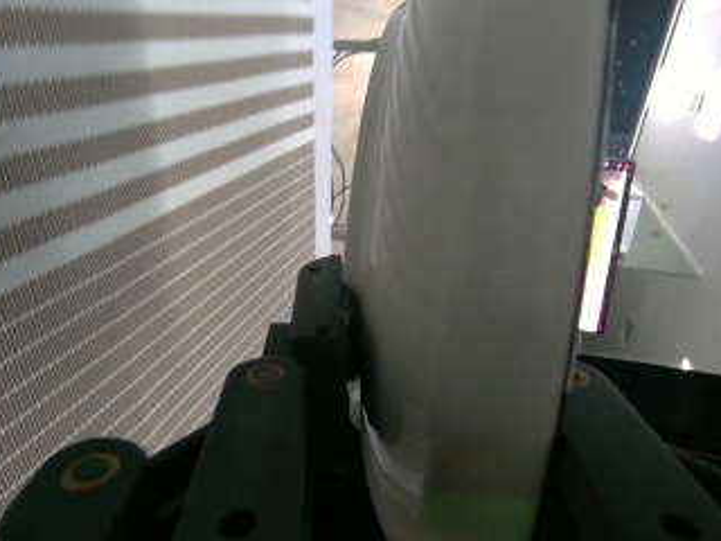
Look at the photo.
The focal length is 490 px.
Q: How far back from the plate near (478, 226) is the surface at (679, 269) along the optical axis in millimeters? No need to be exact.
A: Roughly 3097 mm farther from the camera.
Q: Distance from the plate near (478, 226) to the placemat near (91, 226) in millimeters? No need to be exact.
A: Roughly 188 mm in a straight line.
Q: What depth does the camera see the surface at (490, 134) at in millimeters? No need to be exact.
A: 55 mm, roughly.
